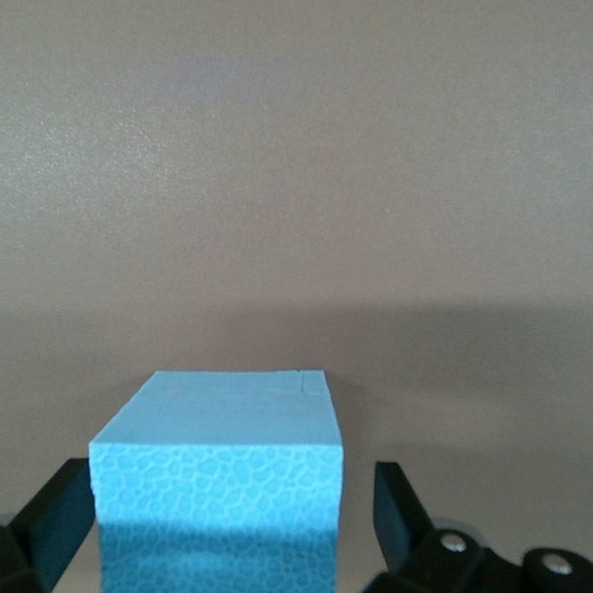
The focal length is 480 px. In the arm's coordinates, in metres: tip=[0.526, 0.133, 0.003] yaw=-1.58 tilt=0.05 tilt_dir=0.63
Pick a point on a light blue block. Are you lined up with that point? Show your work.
Light blue block: pixel (219, 468)
Going straight down, the gripper lands at: (238, 472)
Gap right in the image ~ 0.000 m
Gap up in the image ~ 0.023 m
Image right, in the arm's axes = (cos(yaw), sin(yaw)) = (cos(-1.58), sin(-1.58)) = (-0.009, -1.000)
Image up, in the arm's axes = (-sin(yaw), cos(yaw)) = (1.000, -0.009)
Move = gap right * image right + gap up * image up = 0.000 * (-0.009, -1.000) + 0.023 * (1.000, -0.009) = (0.023, 0.000) m
Target = tip + move = (0.526, 0.133) + (0.023, 0.000) = (0.549, 0.133) m
Length of the move = sqrt(0.023**2 + 0.000**2) = 0.023 m
Lined up (within 0.02 m)? 0.023 >= 0.02, so no
